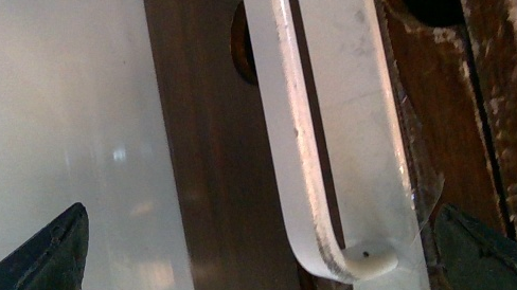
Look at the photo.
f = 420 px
1. Say whether the scuffed dark-brown wooden drawer near x=426, y=98 is left of the gripper. (yes/no)
No.
2. As the gripper's camera sees it, which way, up or down, to aim at the scuffed dark-brown wooden drawer near x=426, y=98?
Shift up.
3. Compute the depth of the scuffed dark-brown wooden drawer near x=426, y=98 in camera coordinates. Report lengths in meters.
About 0.119 metres.
